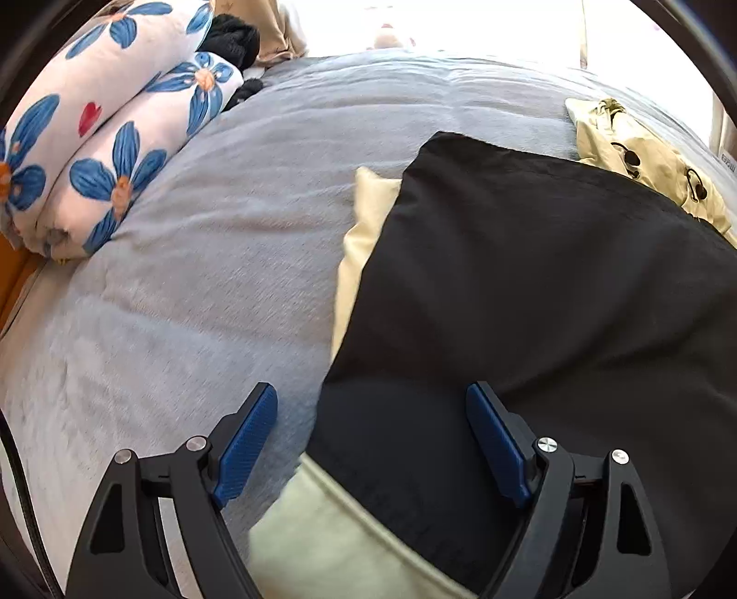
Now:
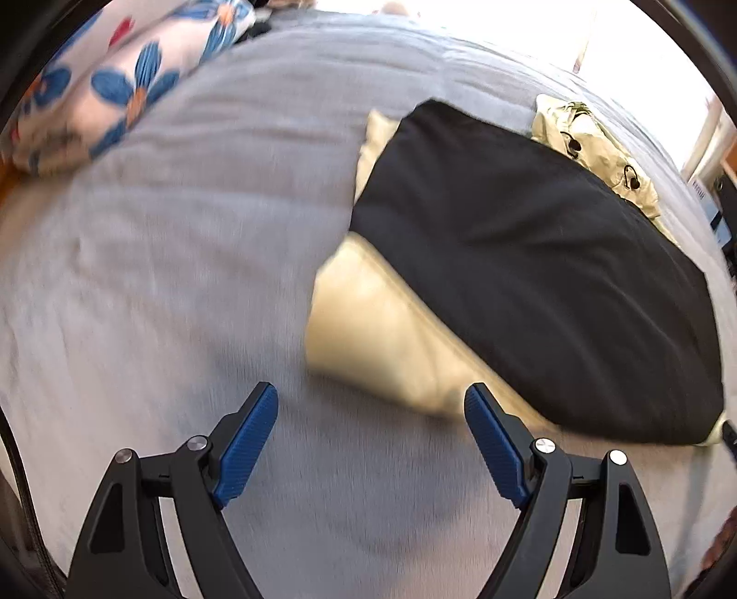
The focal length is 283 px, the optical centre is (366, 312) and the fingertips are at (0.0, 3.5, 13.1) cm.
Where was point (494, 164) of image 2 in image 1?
[546, 221]
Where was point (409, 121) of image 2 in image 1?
[412, 177]
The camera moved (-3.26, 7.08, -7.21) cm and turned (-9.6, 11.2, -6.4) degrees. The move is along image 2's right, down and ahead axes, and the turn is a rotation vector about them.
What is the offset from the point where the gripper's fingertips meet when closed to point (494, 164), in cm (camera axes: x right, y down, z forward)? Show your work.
Match in image 1: (546, 221)
Lens distortion: too large to triangulate
Estimated depth ~ 21.4 cm
Right of the camera ~ 11.7 cm
Down from the camera ~ -13.5 cm
From the fingertips = (right, down, depth) - fingertips = (11.7, -13.5, 21.4) - (0.0, 3.5, 13.1) = (11.7, -17.0, 8.3) cm
Between the fingers? no
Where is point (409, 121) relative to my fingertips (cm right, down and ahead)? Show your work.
Match in image 1: (412, 177)
Lens distortion: too large to triangulate
Estimated depth ~ 22.8 cm
Right of the camera ~ 4.2 cm
Down from the camera ~ -18.5 cm
From the fingertips = (right, down, depth) - fingertips = (4.2, -18.5, 22.8) - (0.0, 3.5, 13.1) = (4.2, -22.0, 9.7) cm
Between the fingers? no
